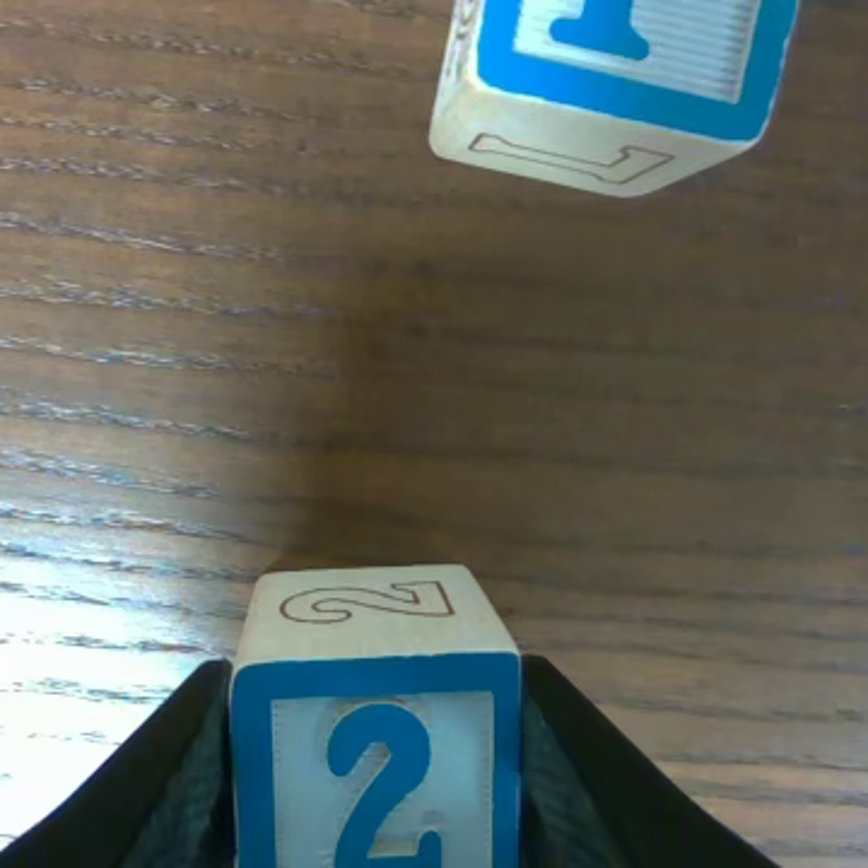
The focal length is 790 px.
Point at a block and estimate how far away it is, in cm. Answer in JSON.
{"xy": [377, 688], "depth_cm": 7.9}
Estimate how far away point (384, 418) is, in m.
0.108
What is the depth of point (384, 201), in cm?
10.5
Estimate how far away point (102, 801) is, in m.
0.063
